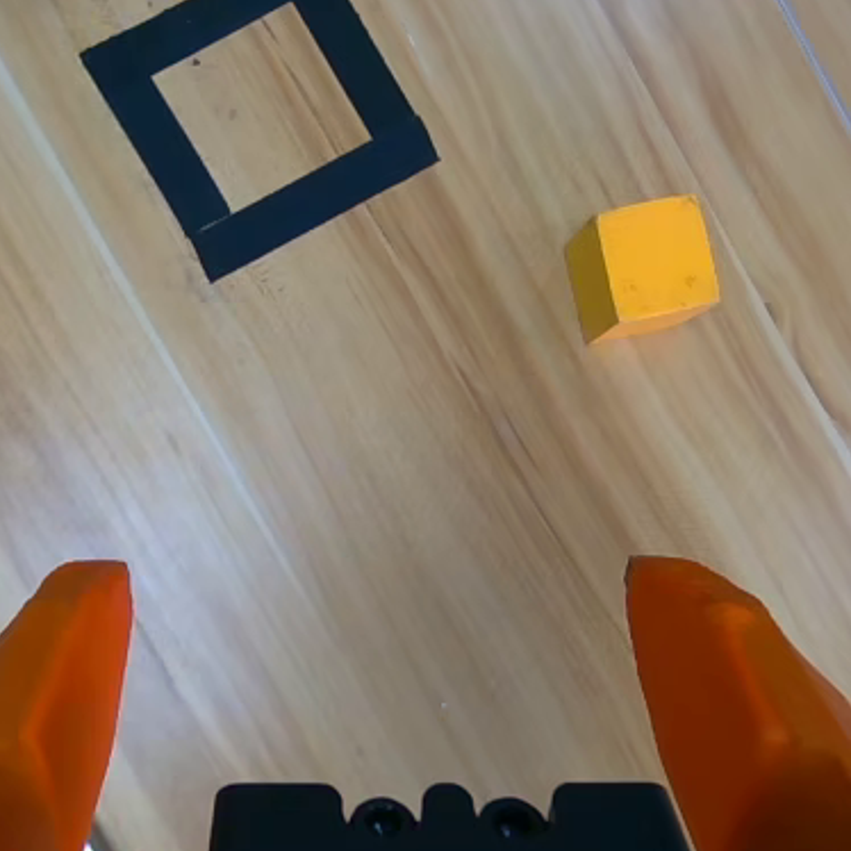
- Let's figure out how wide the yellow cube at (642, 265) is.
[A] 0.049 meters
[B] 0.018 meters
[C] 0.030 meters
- A
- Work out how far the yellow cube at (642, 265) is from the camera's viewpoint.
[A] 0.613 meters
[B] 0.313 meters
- B
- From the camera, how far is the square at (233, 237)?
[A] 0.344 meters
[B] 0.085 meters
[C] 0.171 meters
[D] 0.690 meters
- A
